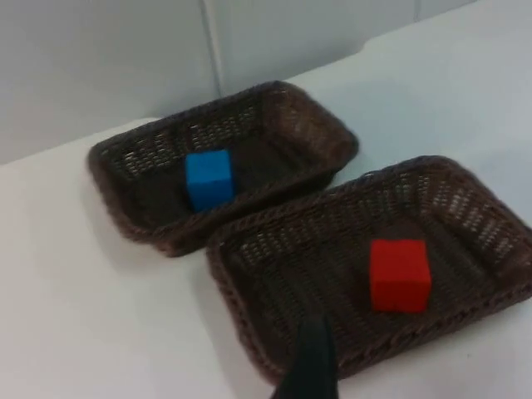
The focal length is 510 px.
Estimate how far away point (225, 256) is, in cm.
50.1
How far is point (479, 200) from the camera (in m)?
0.529
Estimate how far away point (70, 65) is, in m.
0.684
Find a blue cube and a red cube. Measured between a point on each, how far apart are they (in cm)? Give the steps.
Blue cube: pixel (209, 176), depth ~ 56.6 cm
Red cube: pixel (399, 275), depth ~ 45.9 cm
Gap across the image ~ 20.7 cm
Depth gap = 56.6 - 45.9 = 10.7 cm
Distance = sqrt(gap across the image**2 + depth gap**2) = sqrt(20.7**2 + 10.7**2) = 23.3 cm
